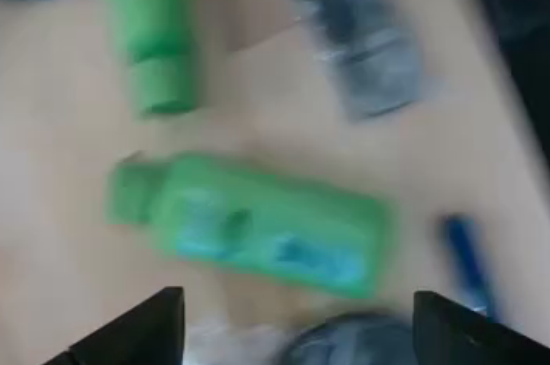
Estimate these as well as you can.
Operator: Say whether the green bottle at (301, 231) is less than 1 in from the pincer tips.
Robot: nope
